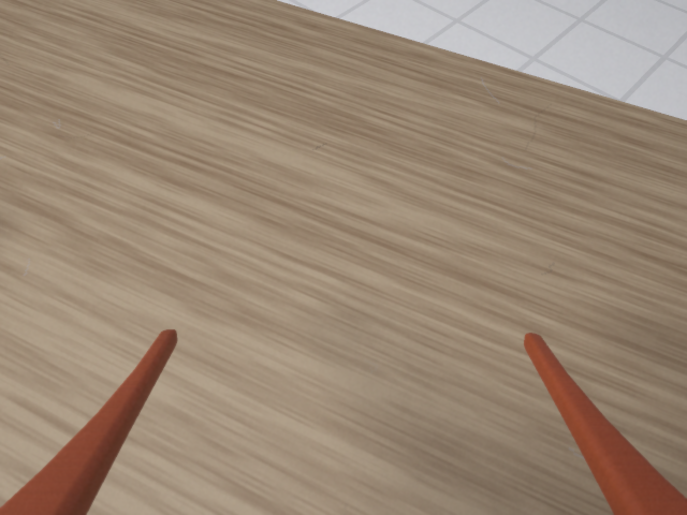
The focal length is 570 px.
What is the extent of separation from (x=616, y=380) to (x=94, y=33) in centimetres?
25.6

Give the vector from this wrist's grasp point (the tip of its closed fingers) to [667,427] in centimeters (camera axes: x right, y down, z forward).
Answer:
(8.9, 2.9, 2.6)

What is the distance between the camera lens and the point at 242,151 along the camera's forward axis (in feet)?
0.721

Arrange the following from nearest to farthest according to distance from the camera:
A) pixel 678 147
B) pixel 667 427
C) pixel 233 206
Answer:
pixel 667 427 < pixel 233 206 < pixel 678 147

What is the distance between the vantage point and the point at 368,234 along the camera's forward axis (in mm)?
198

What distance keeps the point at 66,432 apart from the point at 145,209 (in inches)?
3.14

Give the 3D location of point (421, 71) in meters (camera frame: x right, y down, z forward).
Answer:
(0.034, -0.081, 0.250)

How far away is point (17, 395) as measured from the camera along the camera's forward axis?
0.162m

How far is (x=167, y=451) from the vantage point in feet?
0.505

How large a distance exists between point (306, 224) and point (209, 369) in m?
0.061

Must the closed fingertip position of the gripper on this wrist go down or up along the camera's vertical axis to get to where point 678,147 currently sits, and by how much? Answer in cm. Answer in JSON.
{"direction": "up", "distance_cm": 6.2}

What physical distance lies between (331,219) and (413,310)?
45 mm

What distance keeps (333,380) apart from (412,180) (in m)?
0.084

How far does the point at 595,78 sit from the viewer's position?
25.1 cm

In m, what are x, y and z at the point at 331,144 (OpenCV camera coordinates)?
(-0.005, -0.044, 0.223)

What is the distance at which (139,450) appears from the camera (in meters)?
0.154

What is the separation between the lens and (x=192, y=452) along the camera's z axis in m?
0.154

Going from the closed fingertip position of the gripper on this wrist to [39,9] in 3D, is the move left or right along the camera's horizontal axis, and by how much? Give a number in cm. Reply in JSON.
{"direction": "left", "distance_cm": 14.7}

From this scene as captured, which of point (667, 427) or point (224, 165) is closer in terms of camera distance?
point (667, 427)

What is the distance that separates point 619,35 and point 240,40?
17.7 centimetres

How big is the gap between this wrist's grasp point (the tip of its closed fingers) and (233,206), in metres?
0.089

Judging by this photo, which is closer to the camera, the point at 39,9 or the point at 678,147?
the point at 678,147

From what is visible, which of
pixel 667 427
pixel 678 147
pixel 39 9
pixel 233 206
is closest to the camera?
pixel 667 427

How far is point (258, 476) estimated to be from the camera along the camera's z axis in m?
0.151

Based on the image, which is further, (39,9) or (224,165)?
(39,9)

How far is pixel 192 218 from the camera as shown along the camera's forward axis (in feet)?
0.658

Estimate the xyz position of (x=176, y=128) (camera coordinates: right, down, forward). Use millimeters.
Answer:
(-66, -51, 227)
